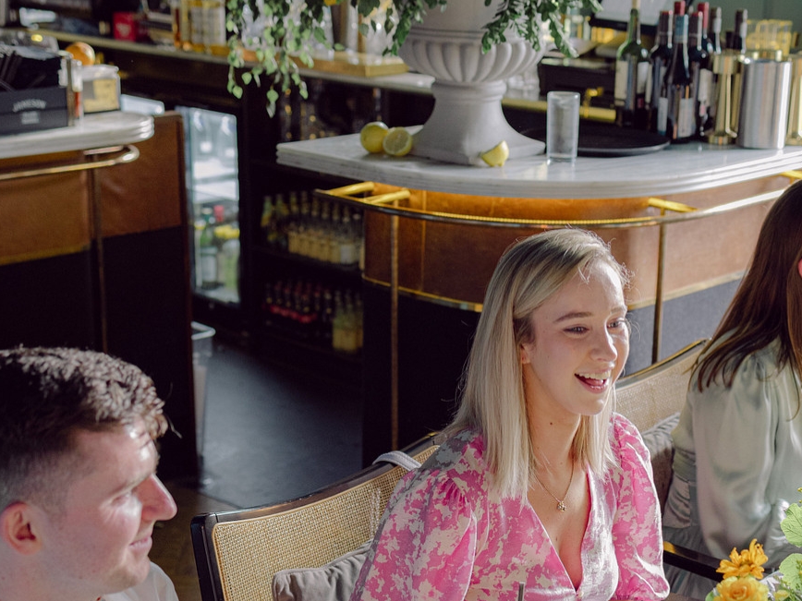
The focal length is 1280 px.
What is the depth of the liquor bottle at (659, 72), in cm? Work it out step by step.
Edge pixels: (665, 10), (654, 132)
Physical size: about 36.4 cm
Apparent size = sqrt((665 - 654)^2 + (132 - 10)^2) = 122 px
Depth = focal length * physical size / apparent size = 1280 * 36.4 / 122 = 381.9 cm
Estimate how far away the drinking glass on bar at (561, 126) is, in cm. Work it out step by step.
Edge pixels: (563, 91), (561, 161)
Physical size: about 18.4 cm
Apparent size = sqrt((563 - 561)^2 + (161 - 91)^2) = 70 px
Depth = focal length * physical size / apparent size = 1280 * 18.4 / 70 = 336.5 cm
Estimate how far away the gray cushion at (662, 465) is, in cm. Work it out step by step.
Edge pixels: (673, 414), (660, 508)
Physical size: about 19.4 cm
Apparent size = sqrt((673 - 660)^2 + (508 - 414)^2) = 95 px
Depth = focal length * physical size / apparent size = 1280 * 19.4 / 95 = 261.4 cm
